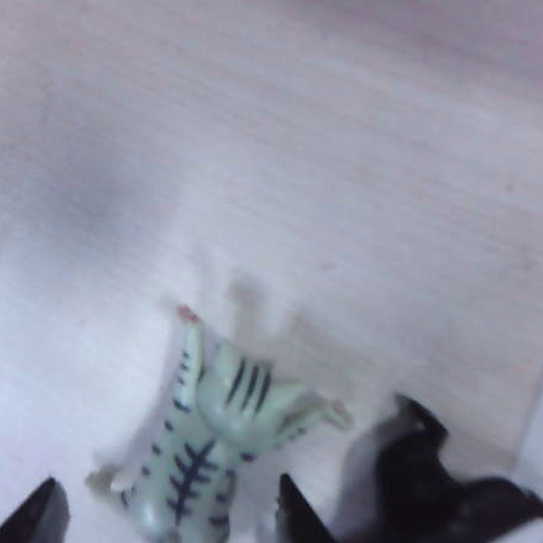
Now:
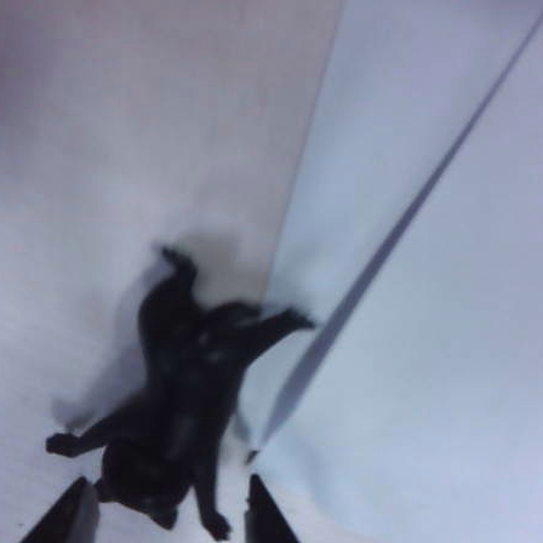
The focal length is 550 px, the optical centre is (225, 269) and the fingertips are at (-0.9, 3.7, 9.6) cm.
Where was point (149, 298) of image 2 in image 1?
[390, 449]
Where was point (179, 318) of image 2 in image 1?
[419, 474]
